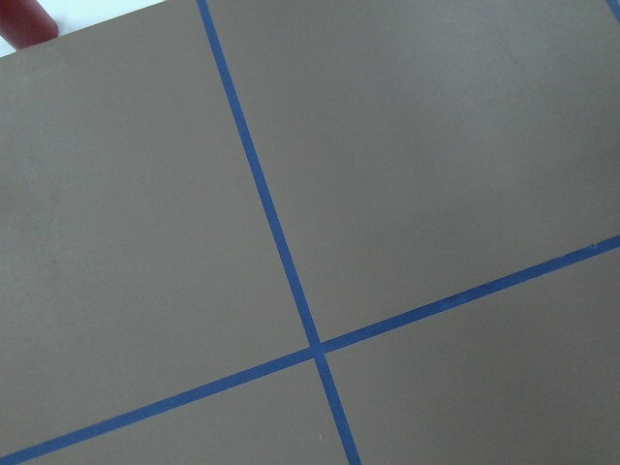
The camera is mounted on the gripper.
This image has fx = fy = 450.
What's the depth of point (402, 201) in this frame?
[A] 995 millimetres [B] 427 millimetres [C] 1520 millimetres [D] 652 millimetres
B
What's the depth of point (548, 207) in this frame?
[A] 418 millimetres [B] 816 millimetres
A
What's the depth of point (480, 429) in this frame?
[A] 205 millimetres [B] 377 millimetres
B
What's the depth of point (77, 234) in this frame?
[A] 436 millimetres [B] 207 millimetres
A
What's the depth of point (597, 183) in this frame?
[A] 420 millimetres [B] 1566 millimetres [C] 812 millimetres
A
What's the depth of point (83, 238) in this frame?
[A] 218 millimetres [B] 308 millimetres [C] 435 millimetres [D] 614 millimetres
C
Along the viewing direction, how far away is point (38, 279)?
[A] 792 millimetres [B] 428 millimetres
B
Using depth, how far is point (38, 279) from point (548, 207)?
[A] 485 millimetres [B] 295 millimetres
A
